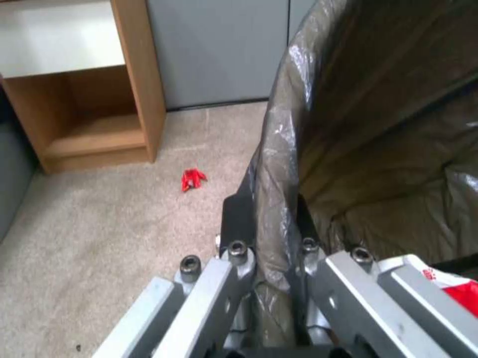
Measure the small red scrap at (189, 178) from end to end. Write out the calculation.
Physical size ~ 8.0 cm
Edges: (181, 181), (204, 174)
Size in pixels = sqrt((204 - 181)**2 + (181 - 174)**2) = 24 px
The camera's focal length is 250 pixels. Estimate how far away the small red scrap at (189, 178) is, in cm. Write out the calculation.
Depth = focal length * physical size / size in pixels = 250 * 8.0 / 24 = 83.3 cm
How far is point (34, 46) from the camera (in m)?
0.711
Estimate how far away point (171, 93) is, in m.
1.162
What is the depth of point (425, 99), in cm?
20.4
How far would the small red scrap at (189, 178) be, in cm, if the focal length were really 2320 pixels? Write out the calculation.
Depth = focal length * physical size / size in pixels = 2320 * 8.0 / 24 = 773.3 cm
